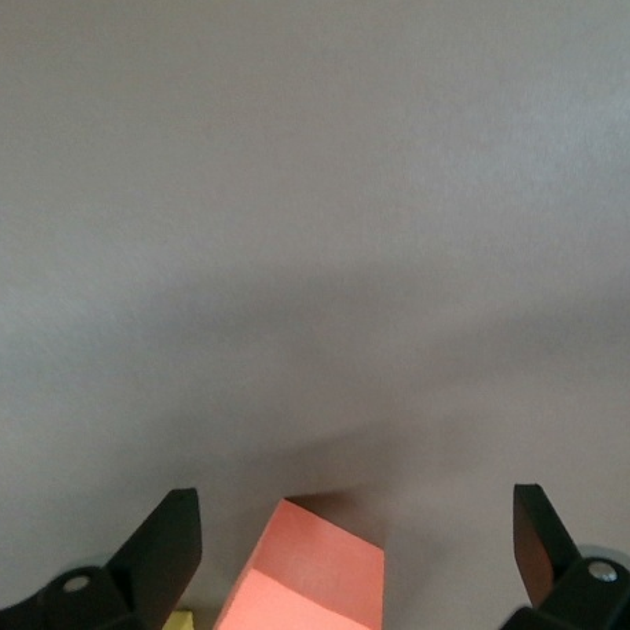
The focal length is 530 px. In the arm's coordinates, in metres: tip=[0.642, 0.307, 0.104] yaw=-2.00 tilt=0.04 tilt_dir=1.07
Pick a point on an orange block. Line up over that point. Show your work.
Orange block: pixel (311, 575)
Spot straight below the gripper: (377, 395)
Error right in the picture ~ -0.028 m
Error up in the picture ~ -0.072 m
Picture right, in the arm's axes = (cos(yaw), sin(yaw)) = (cos(-2.00), sin(-2.00)) = (-0.416, -0.909)
Picture up, in the arm's axes = (-sin(yaw), cos(yaw)) = (0.909, -0.416)
Move = error right * picture right + error up * picture up = -0.028 * (-0.416, -0.909) + (-0.072) * (0.909, -0.416) = (-0.054, 0.055) m
Goal = tip + move = (0.642, 0.307) + (-0.054, 0.055) = (0.588, 0.362) m
Length of the move = sqrt((-0.054)**2 + 0.055**2) = 0.077 m
Lined up before the move (within 0.02 m)? 0.077 >= 0.02, so no
